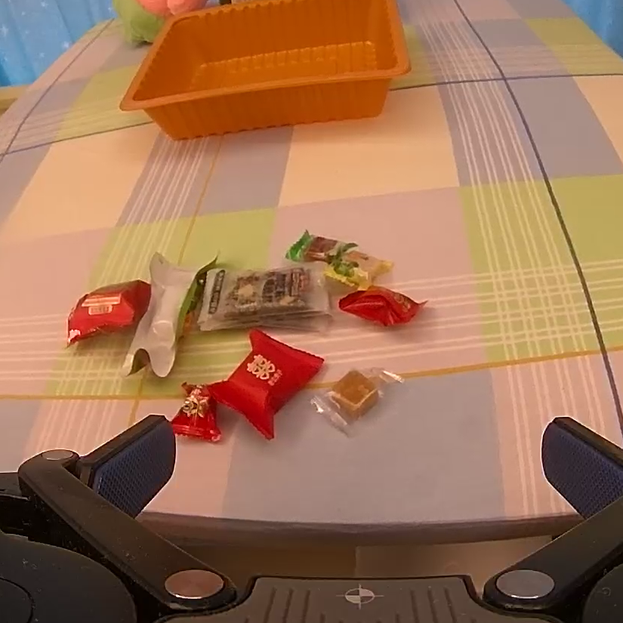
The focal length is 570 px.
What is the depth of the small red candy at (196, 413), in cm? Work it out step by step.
True size ≈ 3.1 cm
Opposite edges: (195, 439), (198, 386)
Size in pixels = √((198 − 195)² + (439 − 386)²) = 53 px
Distance = focal length × true size ÷ size in pixels = 570 × 3.1 ÷ 53 = 33.3 cm
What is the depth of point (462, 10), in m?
0.715
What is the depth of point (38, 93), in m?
0.705
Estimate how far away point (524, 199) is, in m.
0.433
